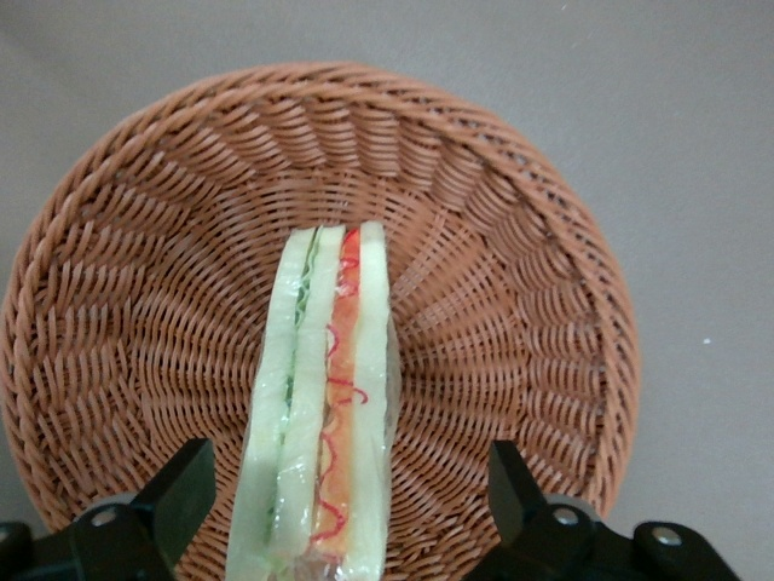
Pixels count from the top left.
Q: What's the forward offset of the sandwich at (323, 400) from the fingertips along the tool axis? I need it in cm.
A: 0.5 centimeters.
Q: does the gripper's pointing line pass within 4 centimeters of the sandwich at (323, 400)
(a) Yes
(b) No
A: (a)
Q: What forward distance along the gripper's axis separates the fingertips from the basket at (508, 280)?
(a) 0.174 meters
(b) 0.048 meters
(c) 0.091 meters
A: (c)
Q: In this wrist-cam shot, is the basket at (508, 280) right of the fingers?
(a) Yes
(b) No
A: (a)
